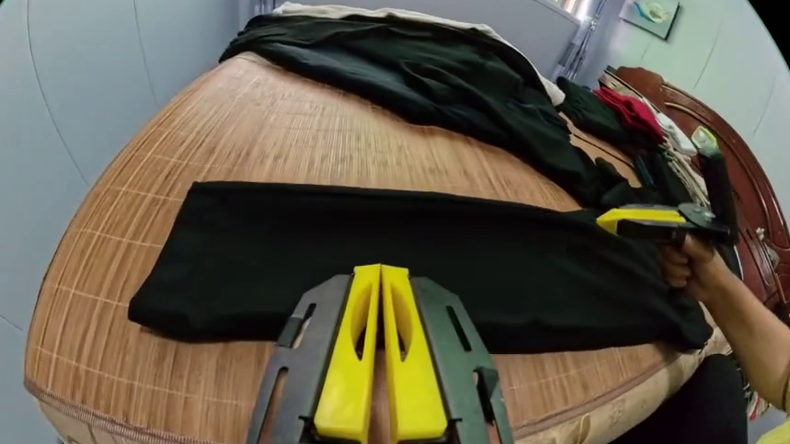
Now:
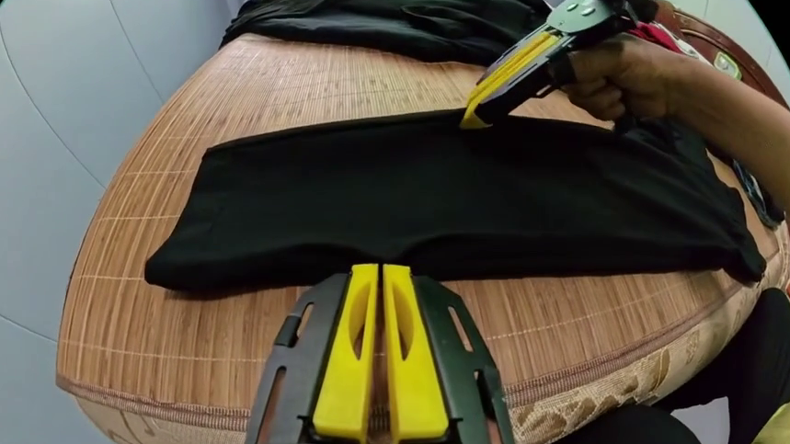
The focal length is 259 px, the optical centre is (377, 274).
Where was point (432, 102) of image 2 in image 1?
[409, 170]
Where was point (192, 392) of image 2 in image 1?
[165, 421]
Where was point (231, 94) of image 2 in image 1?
[223, 120]
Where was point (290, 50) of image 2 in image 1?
[287, 82]
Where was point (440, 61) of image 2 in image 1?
[423, 124]
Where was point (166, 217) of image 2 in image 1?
[146, 244]
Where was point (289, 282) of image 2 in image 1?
[260, 337]
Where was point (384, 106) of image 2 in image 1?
[365, 167]
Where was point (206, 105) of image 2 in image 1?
[198, 127]
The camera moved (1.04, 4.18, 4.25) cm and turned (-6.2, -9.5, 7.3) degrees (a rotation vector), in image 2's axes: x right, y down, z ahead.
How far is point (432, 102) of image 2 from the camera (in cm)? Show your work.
Match in image 1: (409, 170)
Lens distortion: too large to triangulate
Depth by eye ≈ 39.0 cm
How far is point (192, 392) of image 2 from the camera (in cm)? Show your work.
Match in image 1: (165, 421)
Lens distortion: too large to triangulate
Depth by eye ≈ 19.3 cm
